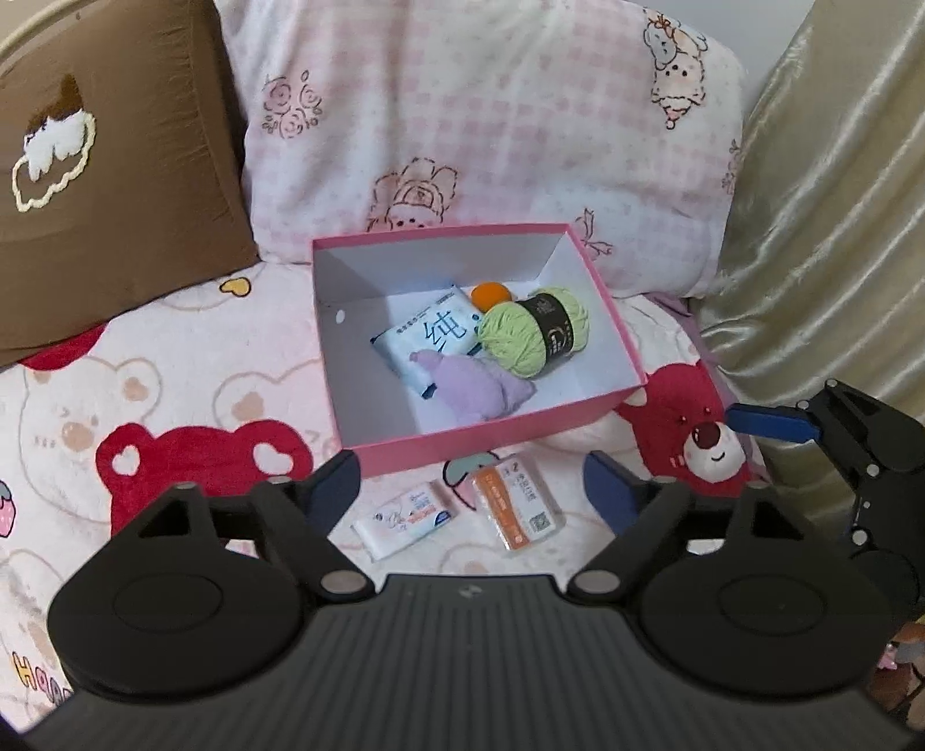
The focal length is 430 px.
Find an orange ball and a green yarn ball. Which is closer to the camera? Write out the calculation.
Orange ball: at (490, 296), depth: about 48.3 cm
Green yarn ball: at (535, 330), depth: about 43.3 cm
Depths: 43.3 < 48.3
Answer: green yarn ball
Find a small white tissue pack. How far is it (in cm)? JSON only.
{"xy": [405, 517], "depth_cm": 36.9}
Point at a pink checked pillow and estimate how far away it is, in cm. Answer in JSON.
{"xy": [492, 127], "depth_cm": 41.2}
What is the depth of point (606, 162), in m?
0.45
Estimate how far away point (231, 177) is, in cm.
39.7
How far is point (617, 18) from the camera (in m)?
0.34
